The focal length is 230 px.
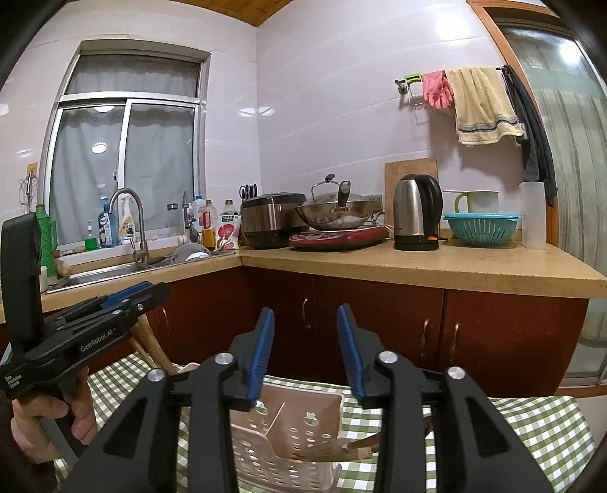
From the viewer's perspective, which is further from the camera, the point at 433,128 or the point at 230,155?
the point at 230,155

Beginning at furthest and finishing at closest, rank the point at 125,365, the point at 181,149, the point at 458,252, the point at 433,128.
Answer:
the point at 181,149, the point at 433,128, the point at 458,252, the point at 125,365

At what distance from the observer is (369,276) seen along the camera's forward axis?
525 millimetres

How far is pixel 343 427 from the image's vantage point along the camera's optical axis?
278 mm

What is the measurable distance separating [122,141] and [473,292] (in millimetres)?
1735

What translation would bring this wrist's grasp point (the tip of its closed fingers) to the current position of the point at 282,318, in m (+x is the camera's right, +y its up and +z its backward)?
(-0.082, -0.182, -0.666)

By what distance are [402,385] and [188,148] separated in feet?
5.826

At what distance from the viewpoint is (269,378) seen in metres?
0.447

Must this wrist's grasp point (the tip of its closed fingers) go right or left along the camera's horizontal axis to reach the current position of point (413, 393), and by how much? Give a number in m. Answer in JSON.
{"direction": "right", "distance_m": 0.033}

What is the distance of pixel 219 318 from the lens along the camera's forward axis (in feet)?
2.696

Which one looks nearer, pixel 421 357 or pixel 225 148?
pixel 421 357

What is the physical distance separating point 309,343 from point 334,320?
14.7 centimetres

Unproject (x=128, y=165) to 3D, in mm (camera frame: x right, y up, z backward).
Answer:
(-1117, 570, -1070)

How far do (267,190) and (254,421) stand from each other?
1.534m

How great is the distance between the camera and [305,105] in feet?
4.067

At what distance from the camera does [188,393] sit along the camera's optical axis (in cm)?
6.3

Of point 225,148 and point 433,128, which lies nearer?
point 433,128

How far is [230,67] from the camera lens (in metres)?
1.309

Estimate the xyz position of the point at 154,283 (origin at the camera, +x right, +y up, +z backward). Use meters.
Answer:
(-0.483, -0.086, -0.632)

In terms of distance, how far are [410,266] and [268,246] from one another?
0.658 m

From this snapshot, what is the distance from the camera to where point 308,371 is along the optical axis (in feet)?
2.454

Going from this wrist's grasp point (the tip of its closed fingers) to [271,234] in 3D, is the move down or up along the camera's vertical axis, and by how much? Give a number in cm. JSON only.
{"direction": "up", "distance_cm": 12.8}

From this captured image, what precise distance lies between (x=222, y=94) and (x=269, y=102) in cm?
36.4

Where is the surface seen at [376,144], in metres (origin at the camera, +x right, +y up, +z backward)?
(0.349, 0.548, -1.010)

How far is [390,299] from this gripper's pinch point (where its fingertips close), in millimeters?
431

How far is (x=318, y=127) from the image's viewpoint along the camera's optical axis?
3.995 ft

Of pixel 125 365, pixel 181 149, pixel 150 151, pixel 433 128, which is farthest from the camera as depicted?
pixel 181 149
